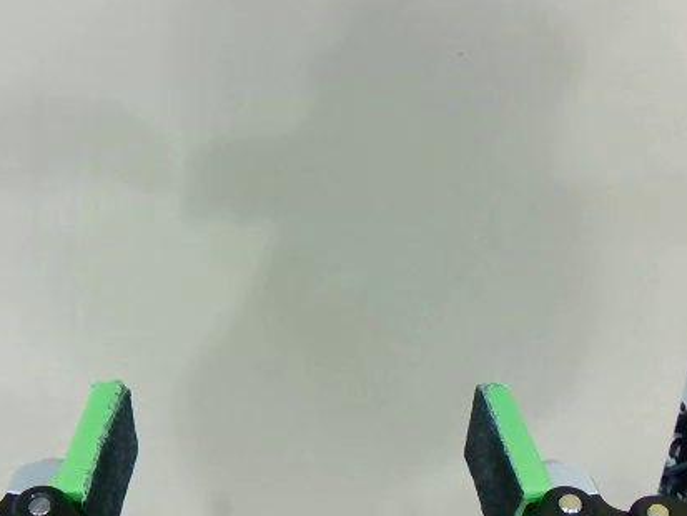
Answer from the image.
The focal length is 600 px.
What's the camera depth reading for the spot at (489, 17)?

28.3 cm

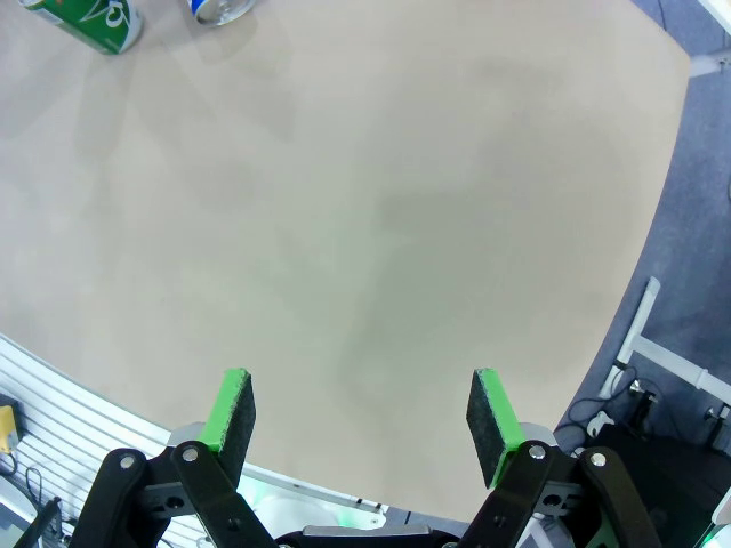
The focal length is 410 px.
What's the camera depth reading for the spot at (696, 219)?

125.6 cm

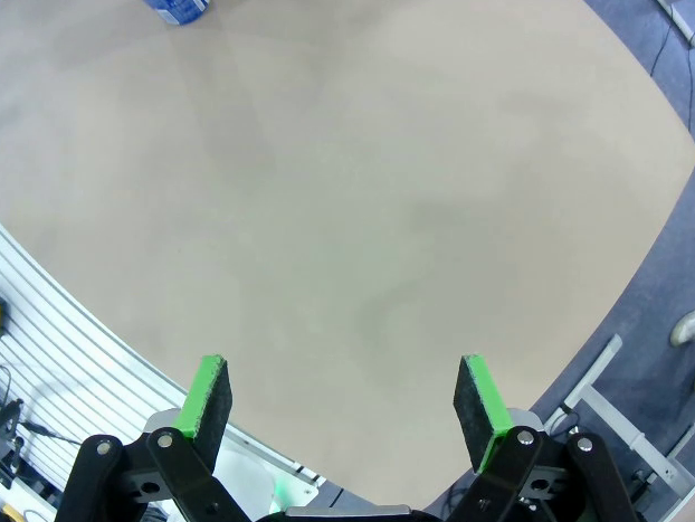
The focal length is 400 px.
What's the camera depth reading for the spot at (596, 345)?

131.9 cm

